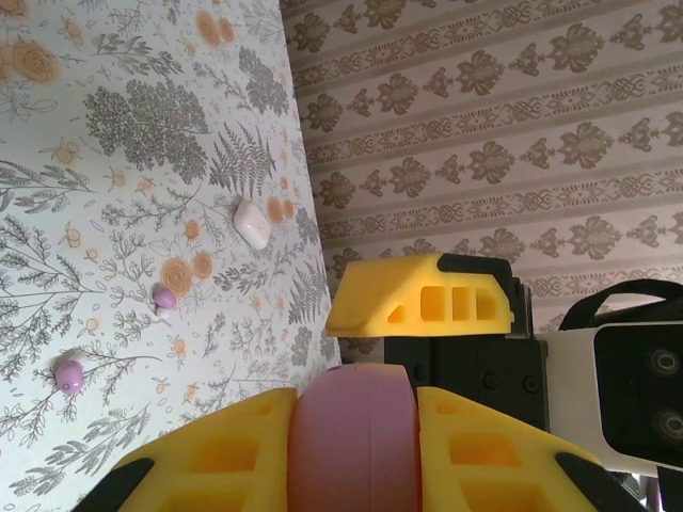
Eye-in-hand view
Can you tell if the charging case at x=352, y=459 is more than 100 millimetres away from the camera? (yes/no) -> No
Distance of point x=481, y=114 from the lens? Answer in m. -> Approx. 0.661 metres
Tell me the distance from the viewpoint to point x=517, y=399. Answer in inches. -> Approx. 6.2 inches
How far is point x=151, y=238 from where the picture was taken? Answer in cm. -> Approx. 38.0 centimetres
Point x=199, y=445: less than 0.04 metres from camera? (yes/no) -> No
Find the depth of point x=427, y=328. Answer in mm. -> Approx. 123 millimetres
